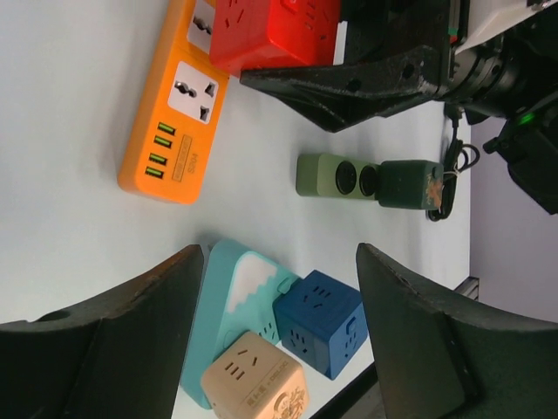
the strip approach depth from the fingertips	110 mm
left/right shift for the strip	left 70 mm
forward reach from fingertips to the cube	111 mm
